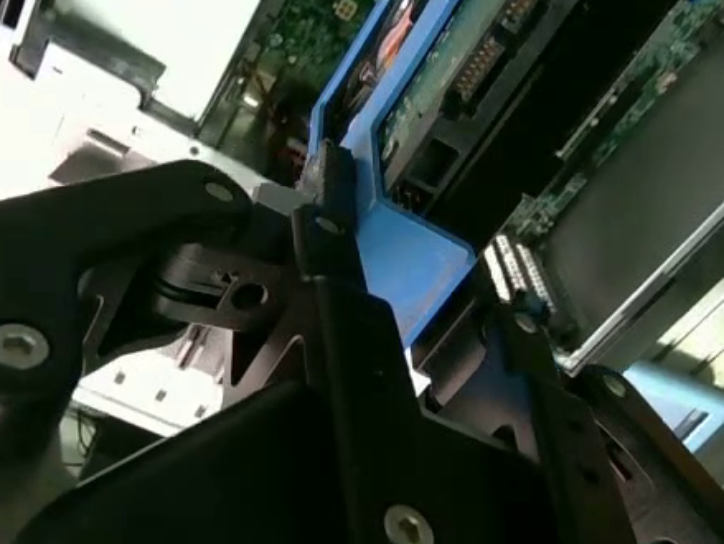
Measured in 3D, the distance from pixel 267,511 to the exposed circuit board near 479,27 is 99 mm.
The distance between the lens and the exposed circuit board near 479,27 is 126 mm.
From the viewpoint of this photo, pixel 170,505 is 63 mm away.
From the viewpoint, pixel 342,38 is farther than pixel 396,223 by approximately 287 mm.
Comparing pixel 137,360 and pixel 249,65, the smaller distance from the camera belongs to pixel 249,65.
